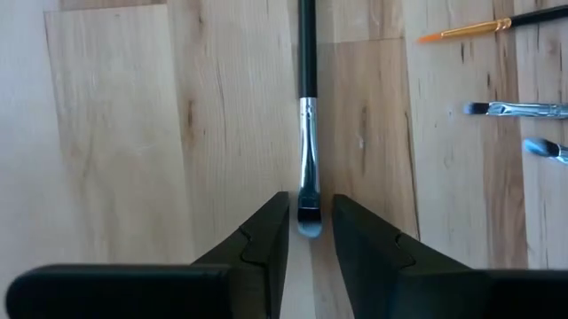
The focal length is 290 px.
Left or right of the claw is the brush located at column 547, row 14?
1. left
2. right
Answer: 2
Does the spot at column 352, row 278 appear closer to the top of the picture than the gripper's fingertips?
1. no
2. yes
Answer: 1
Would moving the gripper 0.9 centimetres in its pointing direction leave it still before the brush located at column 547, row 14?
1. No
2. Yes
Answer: 2
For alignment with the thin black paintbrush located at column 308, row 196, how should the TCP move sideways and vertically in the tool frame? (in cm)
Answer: 0 centimetres to the left; 1 centimetre up
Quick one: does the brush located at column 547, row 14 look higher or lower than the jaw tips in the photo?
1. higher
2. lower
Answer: 1
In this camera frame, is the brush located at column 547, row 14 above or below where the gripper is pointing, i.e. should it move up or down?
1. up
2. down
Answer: 1
